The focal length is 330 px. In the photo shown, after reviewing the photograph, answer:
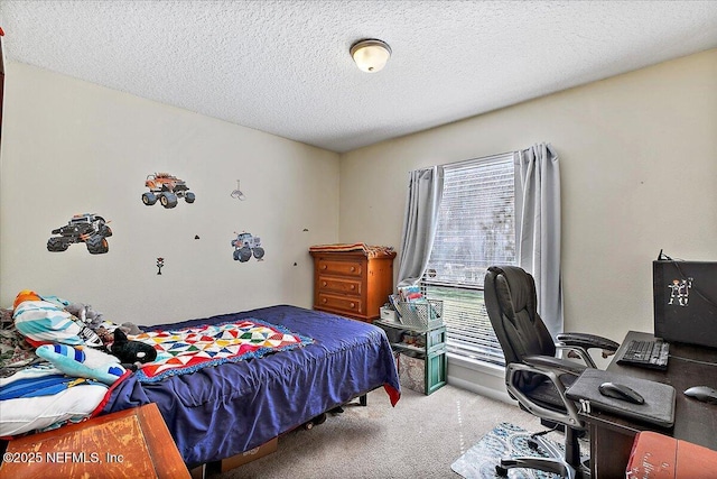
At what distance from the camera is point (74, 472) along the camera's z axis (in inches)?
34.2

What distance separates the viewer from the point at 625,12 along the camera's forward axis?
1680mm

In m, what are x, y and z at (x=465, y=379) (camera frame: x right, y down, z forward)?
(0.99, 1.29, 3.03)

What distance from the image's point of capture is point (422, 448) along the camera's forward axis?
2129 mm

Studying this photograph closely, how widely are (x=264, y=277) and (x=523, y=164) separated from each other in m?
2.69

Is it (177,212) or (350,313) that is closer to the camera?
(177,212)

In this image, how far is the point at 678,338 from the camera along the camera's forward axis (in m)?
1.72

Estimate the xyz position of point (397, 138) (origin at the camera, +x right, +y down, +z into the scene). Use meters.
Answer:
(0.43, -1.13, 3.69)

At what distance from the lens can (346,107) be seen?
287 centimetres

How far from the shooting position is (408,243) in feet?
11.2

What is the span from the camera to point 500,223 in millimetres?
2891

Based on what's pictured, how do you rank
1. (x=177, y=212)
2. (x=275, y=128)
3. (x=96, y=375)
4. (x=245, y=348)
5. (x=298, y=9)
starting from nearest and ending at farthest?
(x=96, y=375)
(x=298, y=9)
(x=245, y=348)
(x=177, y=212)
(x=275, y=128)

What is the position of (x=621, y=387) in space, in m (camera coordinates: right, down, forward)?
(0.82, 0.46, 1.03)

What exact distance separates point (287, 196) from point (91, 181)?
5.70 feet

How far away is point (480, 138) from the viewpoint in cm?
302

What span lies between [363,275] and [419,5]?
7.67ft

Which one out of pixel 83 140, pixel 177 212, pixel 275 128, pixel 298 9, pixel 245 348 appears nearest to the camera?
pixel 298 9

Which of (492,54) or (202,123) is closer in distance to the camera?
(492,54)

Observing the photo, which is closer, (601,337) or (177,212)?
(601,337)

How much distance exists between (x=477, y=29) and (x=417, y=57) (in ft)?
1.30

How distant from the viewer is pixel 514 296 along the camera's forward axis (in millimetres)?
1917

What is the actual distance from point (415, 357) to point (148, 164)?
2.85 m

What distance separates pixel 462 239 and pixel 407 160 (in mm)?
1065
